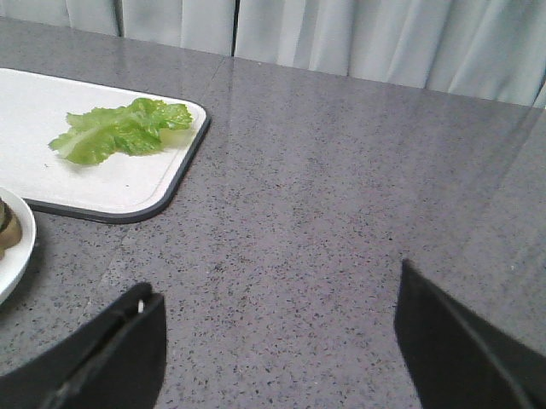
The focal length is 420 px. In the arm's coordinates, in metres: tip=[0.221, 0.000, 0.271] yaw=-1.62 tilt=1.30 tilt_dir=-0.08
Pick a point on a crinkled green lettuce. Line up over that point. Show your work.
Crinkled green lettuce: pixel (101, 132)
Spot straight below the gripper: below the picture
Error right in the picture ≈ -0.169 m
Error up in the picture ≈ 0.316 m
Picture right, in the arm's axes = (cos(yaw), sin(yaw)) = (cos(-1.62), sin(-1.62)) = (-0.049, -0.999)
Picture up, in the arm's axes = (-sin(yaw), cos(yaw)) = (0.999, -0.049)
Move = error right × picture right + error up × picture up = -0.169 × (-0.049, -0.999) + 0.316 × (0.999, -0.049) = (0.324, 0.153) m
New position = tip + move = (0.221, 0.000) + (0.324, 0.153) = (0.545, 0.153) m
Length of the move = √(0.324² + 0.153²) = 0.358 m
Lined up already (within 0.02 m)? 0.358 ≥ 0.02, so no
